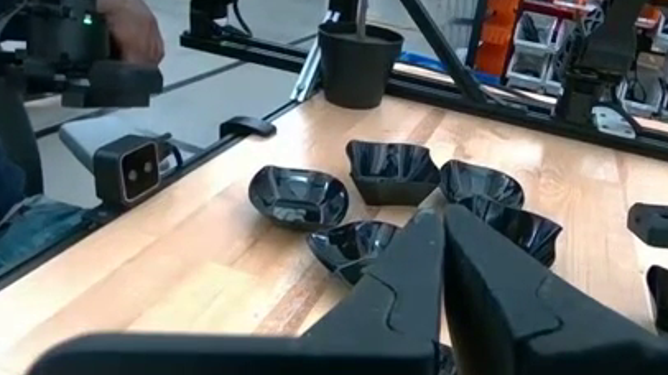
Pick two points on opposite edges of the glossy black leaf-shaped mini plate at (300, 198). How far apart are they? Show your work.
True span ≈ 8.4 cm
Opposite edges: (250, 194), (348, 205)
Apparent span = √((348 - 250)² + (205 - 194)²) = 99 px
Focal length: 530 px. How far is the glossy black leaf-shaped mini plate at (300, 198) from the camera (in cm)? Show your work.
Depth = focal length × true span / apparent span = 530 × 8.4 / 99 = 45.0 cm
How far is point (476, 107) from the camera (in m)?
0.789
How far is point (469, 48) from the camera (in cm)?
313.9
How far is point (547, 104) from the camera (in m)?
0.817
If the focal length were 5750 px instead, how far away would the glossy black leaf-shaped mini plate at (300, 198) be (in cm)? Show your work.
Depth = focal length × true span / apparent span = 5750 × 8.4 / 99 = 487.9 cm
